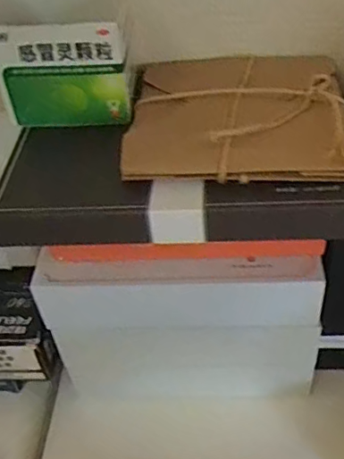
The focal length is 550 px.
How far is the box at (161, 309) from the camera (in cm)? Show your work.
Opposite edges: (30, 291), (326, 283)
Real span ≈ 22.8 cm
Apparent span = √((326 - 30)² + (291 - 283)²) = 296 px
Distance from the camera = focal length × real span / apparent span = 550 × 22.8 / 296 = 42.4 cm
